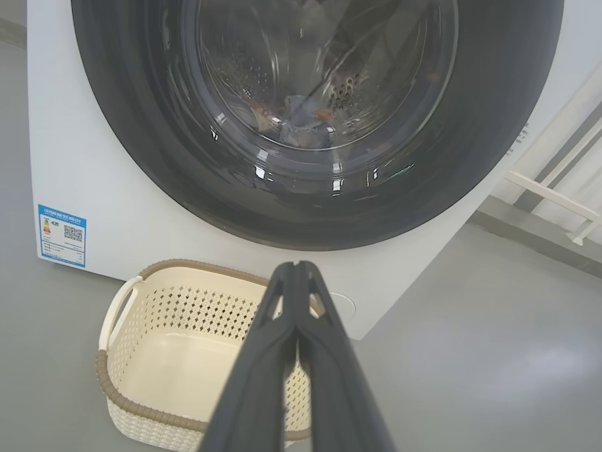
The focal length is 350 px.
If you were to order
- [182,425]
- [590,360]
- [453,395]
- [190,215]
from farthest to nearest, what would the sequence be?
[590,360]
[453,395]
[190,215]
[182,425]

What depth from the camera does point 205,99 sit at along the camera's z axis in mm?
394

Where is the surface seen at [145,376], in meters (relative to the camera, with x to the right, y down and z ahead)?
(-0.217, 0.210, 0.495)

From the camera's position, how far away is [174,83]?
367mm

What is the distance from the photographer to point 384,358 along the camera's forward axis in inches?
26.61

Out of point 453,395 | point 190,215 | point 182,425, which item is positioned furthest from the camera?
point 453,395

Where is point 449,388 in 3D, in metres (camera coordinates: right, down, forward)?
(0.290, 0.315, 0.682)

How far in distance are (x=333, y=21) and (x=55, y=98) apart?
0.323 m

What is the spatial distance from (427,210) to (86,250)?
19.38 inches

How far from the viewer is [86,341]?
49.1 cm

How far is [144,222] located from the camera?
0.489 meters

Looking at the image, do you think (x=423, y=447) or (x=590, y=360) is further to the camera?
(x=590, y=360)

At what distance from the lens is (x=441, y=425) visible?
2.010 ft

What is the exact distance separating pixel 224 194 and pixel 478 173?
0.982 feet

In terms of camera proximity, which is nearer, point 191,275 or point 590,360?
point 191,275

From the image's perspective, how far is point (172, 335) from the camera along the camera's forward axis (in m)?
0.550

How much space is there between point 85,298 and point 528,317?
3.558 ft

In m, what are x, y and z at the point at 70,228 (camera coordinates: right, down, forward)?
(-0.330, 0.003, 0.499)

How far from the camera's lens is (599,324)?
109.5 cm

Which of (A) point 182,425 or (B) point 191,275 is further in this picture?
(B) point 191,275

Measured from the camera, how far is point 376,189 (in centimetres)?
42.3

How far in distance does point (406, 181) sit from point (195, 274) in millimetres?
319

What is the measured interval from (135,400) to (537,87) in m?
0.603
